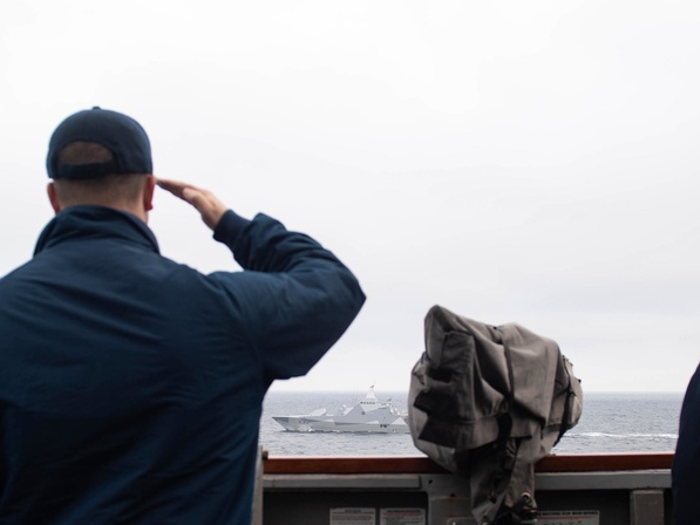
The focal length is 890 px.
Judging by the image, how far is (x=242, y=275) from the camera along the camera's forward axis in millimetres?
1844

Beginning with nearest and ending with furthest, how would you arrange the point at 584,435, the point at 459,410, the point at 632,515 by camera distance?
the point at 459,410 → the point at 632,515 → the point at 584,435

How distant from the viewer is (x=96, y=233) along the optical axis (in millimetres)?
1811

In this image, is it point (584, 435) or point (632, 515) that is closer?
point (632, 515)

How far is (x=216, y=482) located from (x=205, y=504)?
2.0 inches

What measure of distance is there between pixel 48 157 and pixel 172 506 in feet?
2.65

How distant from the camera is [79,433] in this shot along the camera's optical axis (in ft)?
5.26

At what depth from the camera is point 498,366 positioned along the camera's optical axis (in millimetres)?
2955

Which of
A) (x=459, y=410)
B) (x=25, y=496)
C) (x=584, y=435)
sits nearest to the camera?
(x=25, y=496)

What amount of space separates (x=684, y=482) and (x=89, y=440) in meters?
1.56

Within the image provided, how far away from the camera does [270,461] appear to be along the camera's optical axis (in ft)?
10.7

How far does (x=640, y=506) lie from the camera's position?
3466 millimetres

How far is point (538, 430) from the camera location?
10.1 ft

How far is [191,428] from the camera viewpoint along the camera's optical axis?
1.69 metres

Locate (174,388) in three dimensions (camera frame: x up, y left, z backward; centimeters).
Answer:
(-24, 34, -167)

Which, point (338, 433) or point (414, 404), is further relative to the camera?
point (338, 433)

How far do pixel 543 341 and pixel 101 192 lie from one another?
6.00 feet

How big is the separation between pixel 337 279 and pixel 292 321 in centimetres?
18

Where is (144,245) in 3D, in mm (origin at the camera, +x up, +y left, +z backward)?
(36, 434, -1856)

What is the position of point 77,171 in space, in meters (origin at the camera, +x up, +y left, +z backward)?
(0.19, 0.58, -1.85)

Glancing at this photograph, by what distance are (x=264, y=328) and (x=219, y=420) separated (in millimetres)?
208

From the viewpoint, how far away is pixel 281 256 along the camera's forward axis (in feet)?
6.78
